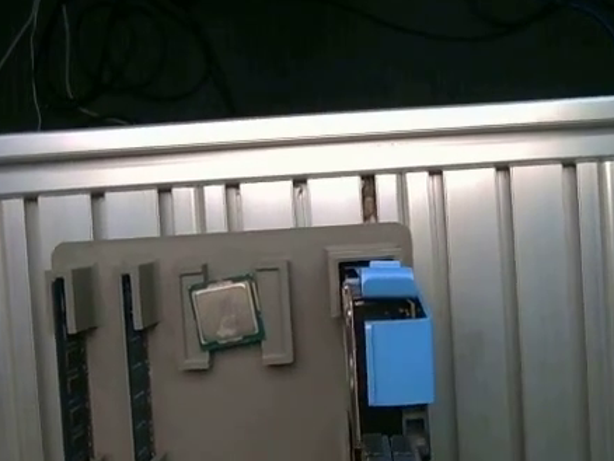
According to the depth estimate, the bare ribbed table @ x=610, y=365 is 31.3 cm from the camera.
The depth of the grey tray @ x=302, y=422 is 32.0 cm.
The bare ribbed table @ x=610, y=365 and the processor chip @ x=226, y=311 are 22.8 cm apart.
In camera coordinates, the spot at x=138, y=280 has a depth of 30.4 cm.
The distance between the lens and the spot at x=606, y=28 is 108.5 cm.
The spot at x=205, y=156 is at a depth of 33.4 cm.
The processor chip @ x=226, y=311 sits 31.2 cm from the camera.
